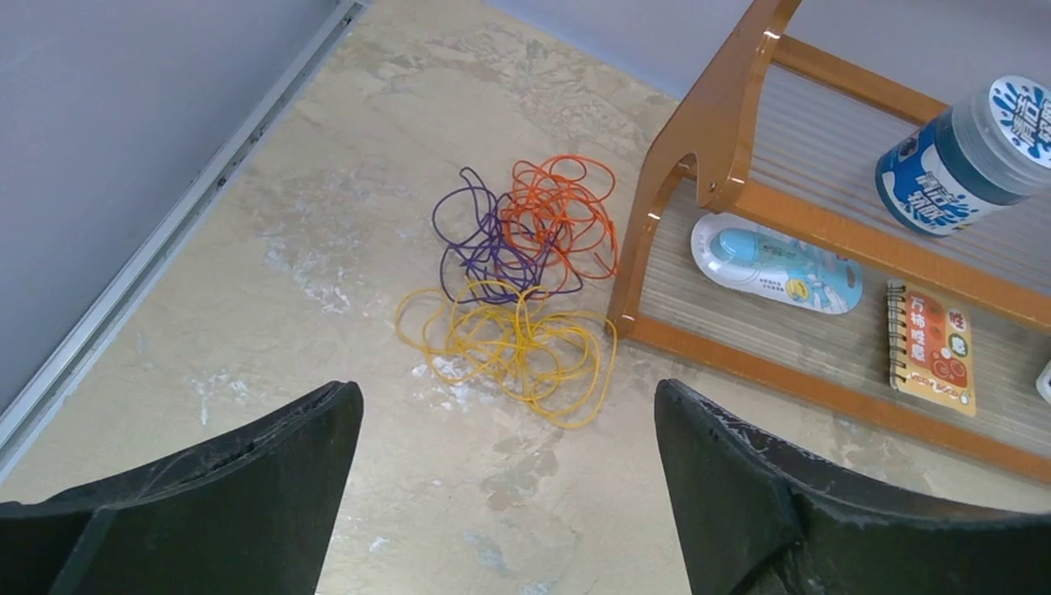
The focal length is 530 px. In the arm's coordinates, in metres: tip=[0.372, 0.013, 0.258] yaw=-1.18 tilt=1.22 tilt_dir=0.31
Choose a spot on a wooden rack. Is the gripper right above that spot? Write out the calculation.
Wooden rack: at (735, 149)
Where the gripper would land: (443, 467)
Offset right in the picture ≈ 0.136 m
Offset up in the picture ≈ 0.155 m
Picture right, in the arm's axes = (cos(yaw), sin(yaw)) = (cos(-1.18), sin(-1.18)) = (0.381, -0.925)
Picture up, in the arm's axes = (-sin(yaw), cos(yaw)) = (0.925, 0.381)
Move = offset right * picture right + offset up * picture up = 0.136 * (0.381, -0.925) + 0.155 * (0.925, 0.381) = (0.195, -0.067) m
Goal = tip + move = (0.372, 0.013) + (0.195, -0.067) = (0.567, -0.054) m
Distance to move = sqrt(0.195^2 + (-0.067)^2) = 0.206 m
Lined up (within 0.02 m)? 0.206 >= 0.02, so no
